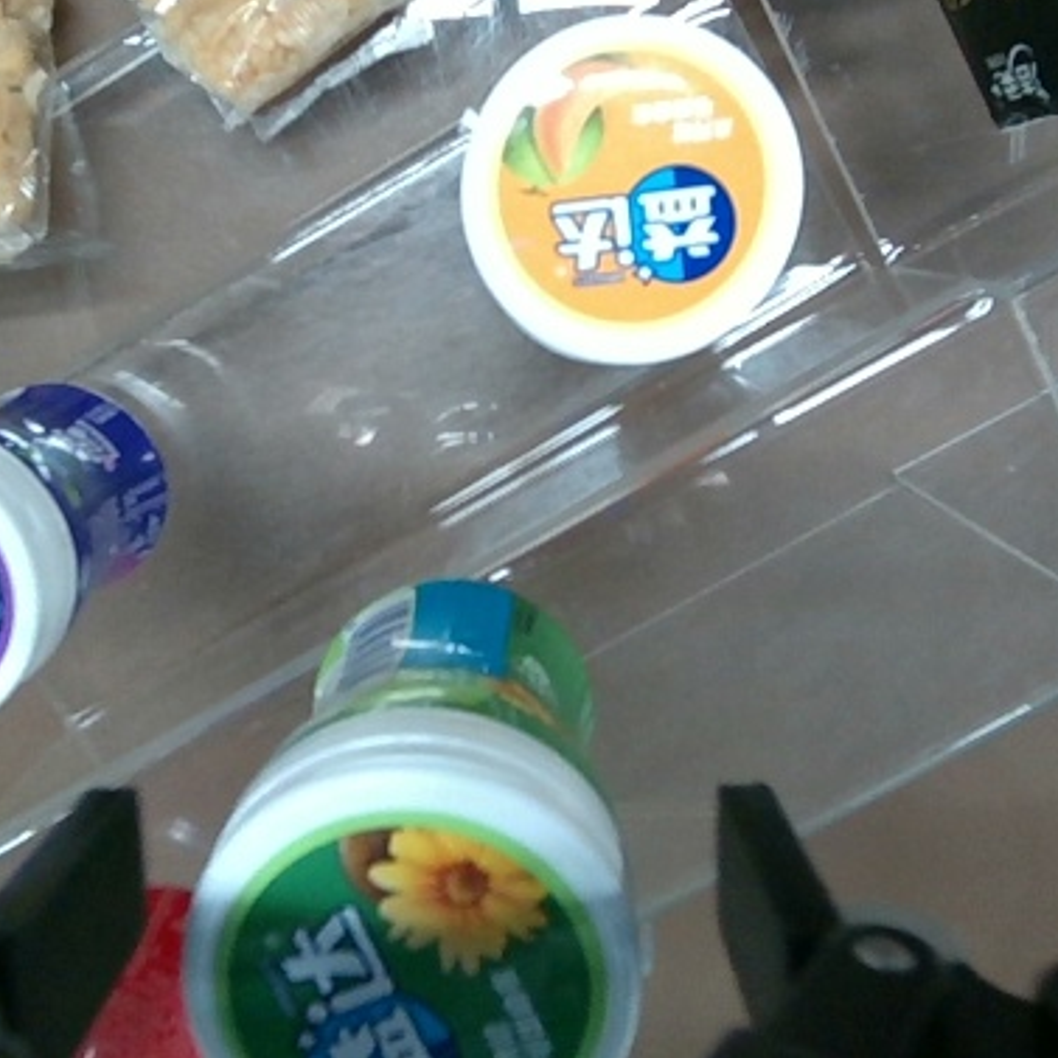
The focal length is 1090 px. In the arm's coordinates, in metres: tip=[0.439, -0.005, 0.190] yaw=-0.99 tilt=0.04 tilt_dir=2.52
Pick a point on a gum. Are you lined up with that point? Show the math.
Gum: at (419, 933)
Going straight down, the gripper lands at: (438, 805)
Error right in the image ≈ 0.001 m
Error up in the image ≈ 0.001 m
Image right, in the arm's axes = (cos(yaw), sin(yaw)) = (cos(-0.99), sin(-0.99)) = (0.549, -0.836)
Image up, in the arm's axes = (-sin(yaw), cos(yaw)) = (0.836, 0.549)
Move = error right × image right + error up × image up = 0.001 × (0.549, -0.836) + 0.001 × (0.836, 0.549) = (0.001, 0.000) m
Goal = tip + move = (0.439, -0.005) + (0.001, 0.000) = (0.440, -0.005) m
Distance to move = √(0.001² + 0.000²) = 0.001 m
Lined up (within 0.02 m)? 0.001 < 0.02, so yes
